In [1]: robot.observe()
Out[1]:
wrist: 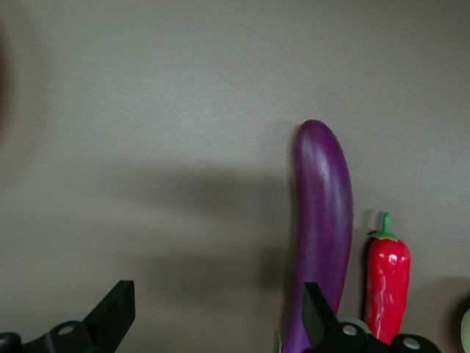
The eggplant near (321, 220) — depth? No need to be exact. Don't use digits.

Twenty-one centimetres.

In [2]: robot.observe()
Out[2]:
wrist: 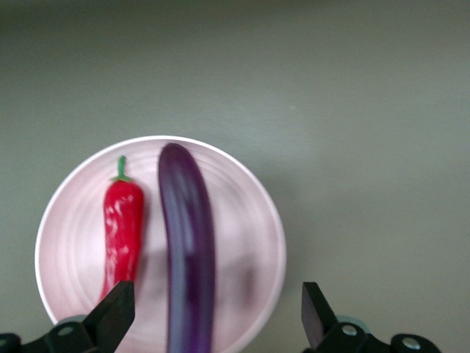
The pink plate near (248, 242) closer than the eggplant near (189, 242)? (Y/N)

N.

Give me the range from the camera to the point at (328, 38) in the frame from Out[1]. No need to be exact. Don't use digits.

Twenty-three centimetres.

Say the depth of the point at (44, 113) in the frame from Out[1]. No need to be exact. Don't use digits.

Twenty-two centimetres.

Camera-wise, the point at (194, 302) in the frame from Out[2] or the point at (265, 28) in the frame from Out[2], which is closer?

The point at (194, 302) in the frame from Out[2].

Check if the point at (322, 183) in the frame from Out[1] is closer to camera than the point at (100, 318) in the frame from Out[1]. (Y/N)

N.

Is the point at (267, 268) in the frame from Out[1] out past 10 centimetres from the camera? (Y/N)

Y.

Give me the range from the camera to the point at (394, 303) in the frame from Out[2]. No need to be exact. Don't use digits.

Twenty-eight centimetres.

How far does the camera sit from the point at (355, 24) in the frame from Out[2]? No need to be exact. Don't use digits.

Twenty-seven centimetres.

